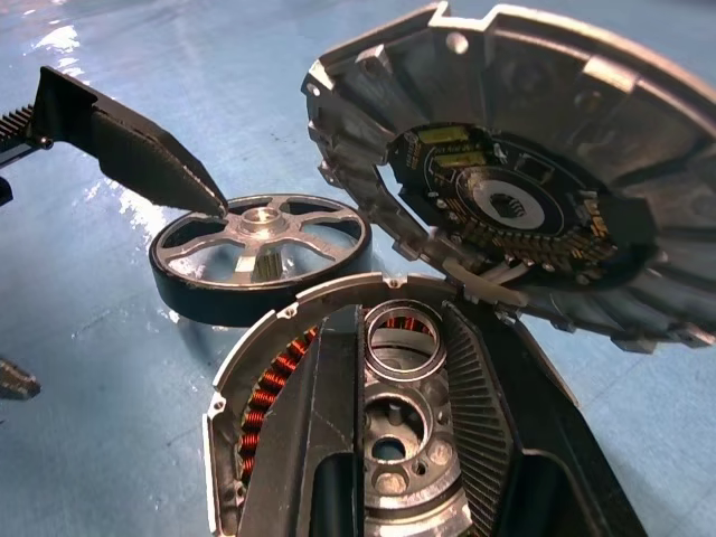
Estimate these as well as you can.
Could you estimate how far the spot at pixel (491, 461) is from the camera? 67 millimeters
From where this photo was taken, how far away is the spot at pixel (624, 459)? 142 millimeters
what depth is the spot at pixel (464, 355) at 86 millimeters
